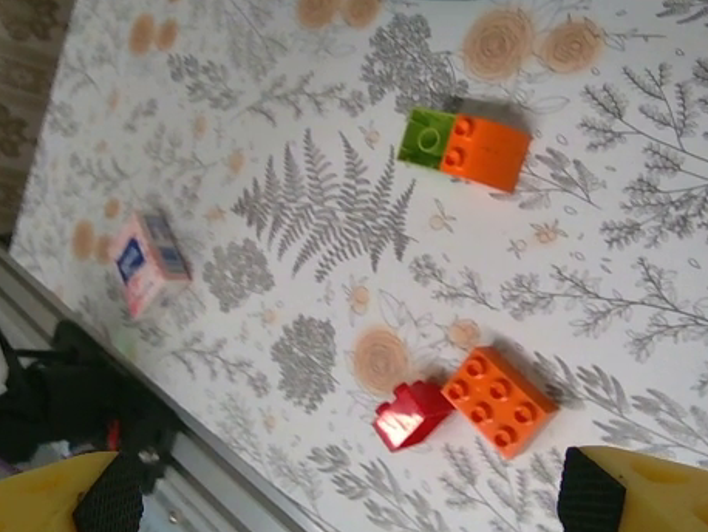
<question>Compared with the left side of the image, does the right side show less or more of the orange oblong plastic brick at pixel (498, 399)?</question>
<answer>more</answer>
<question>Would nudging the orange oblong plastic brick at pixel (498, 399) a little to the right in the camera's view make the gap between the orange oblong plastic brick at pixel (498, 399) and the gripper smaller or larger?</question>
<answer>larger</answer>
